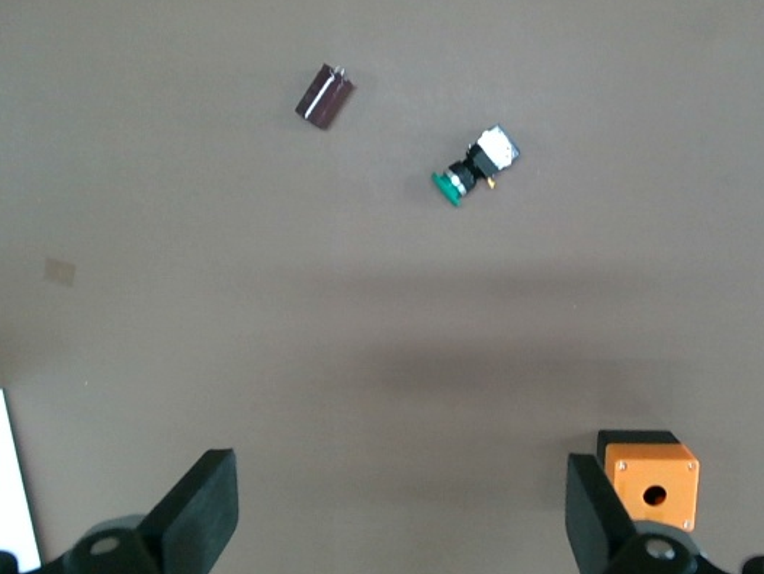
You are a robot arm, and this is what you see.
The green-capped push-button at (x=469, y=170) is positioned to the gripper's right.
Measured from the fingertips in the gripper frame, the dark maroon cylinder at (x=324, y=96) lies nine centimetres to the left, seventeen centimetres up and thirty-six centimetres forward.
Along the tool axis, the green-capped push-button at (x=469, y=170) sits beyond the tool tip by thirty-seven centimetres.
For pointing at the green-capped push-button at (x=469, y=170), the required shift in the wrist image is up.
